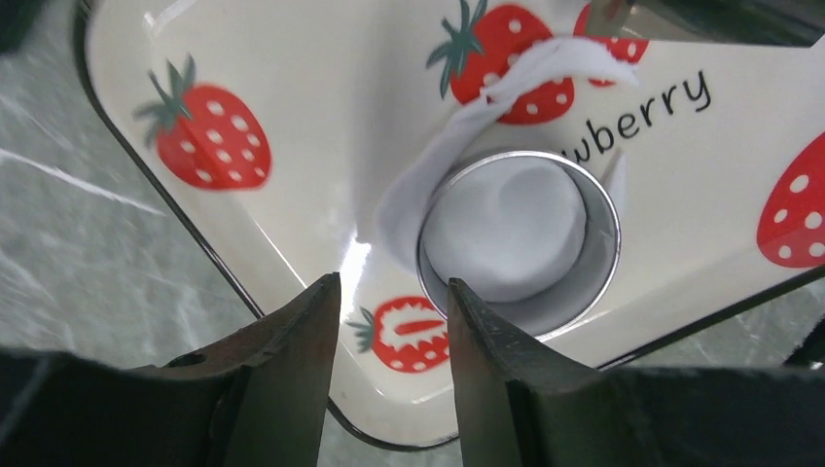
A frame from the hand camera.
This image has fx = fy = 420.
[request] Which gripper side, left or right, should face the white dough for a sideways push, as the camera sees it?
[reply] Right
[request] Turned upside down, would this picture show the white dough on the gripper's right?
[reply] No
